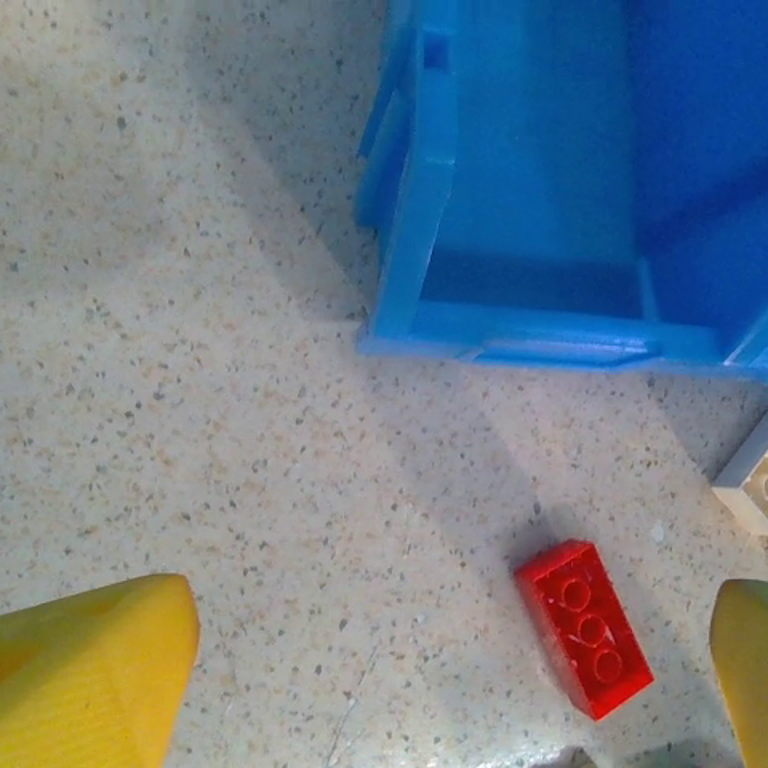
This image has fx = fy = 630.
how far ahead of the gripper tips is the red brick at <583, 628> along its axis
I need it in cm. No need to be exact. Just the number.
11

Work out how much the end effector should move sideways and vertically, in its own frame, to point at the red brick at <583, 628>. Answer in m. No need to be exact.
0.05 right; 0.13 down

